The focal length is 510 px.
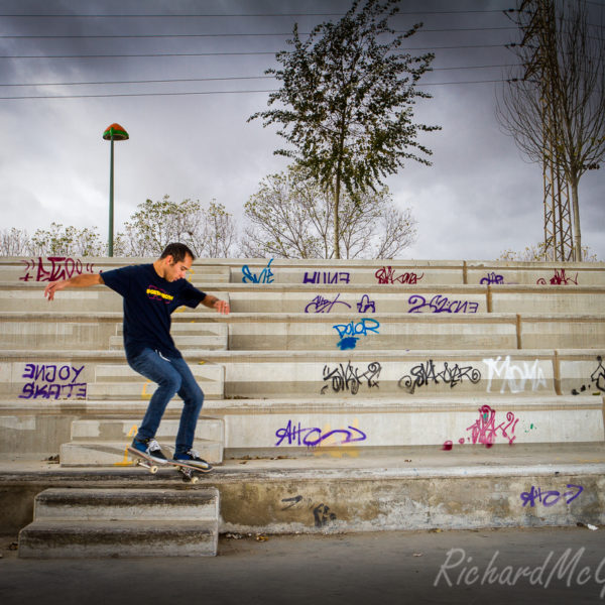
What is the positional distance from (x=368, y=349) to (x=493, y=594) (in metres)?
4.80

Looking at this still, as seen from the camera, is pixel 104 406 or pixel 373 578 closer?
pixel 373 578

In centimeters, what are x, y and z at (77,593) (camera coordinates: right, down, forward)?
(-162, 209, 369)

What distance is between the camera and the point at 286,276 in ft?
34.6

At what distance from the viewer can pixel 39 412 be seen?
241 inches

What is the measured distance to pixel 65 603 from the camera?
349 centimetres

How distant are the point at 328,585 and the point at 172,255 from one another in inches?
131

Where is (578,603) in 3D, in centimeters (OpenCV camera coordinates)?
(191, 209, 356)

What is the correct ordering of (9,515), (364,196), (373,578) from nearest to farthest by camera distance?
1. (373,578)
2. (9,515)
3. (364,196)

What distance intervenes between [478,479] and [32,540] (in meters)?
4.32

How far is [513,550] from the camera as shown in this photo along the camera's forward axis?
473 cm

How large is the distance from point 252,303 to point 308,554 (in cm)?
521

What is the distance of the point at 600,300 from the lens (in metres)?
9.98

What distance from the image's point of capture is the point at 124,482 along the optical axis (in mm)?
5055

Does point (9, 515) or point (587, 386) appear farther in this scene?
point (587, 386)

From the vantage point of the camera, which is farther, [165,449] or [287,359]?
[287,359]

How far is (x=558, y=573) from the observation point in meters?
4.15

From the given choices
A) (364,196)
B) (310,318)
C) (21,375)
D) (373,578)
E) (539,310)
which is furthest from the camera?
(364,196)

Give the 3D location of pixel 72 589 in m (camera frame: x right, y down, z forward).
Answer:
(-1.69, 2.11, 3.77)

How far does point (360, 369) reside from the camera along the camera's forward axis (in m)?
7.23

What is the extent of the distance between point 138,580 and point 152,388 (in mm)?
2644

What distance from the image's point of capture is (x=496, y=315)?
859cm

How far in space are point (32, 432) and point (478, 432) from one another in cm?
545
